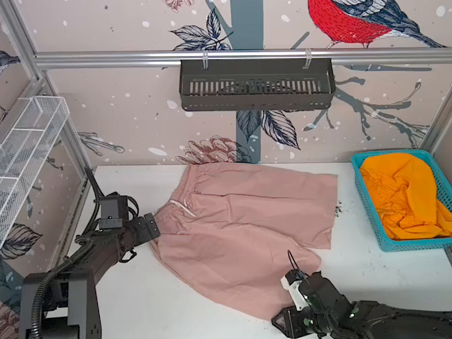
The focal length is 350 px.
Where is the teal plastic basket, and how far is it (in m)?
(409, 203), 1.019 m
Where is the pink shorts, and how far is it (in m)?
(239, 238), 1.024 m
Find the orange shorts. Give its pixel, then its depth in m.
(403, 186), 1.054 m
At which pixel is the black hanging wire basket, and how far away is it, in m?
(206, 84), 0.952 m
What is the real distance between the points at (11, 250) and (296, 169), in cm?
88.8
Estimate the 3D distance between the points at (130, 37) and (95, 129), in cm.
35.2
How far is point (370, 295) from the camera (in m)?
0.96
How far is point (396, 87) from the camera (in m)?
1.04
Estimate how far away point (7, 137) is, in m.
0.80
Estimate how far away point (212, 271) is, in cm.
95.4
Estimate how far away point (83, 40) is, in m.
0.92
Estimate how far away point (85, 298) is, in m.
0.48
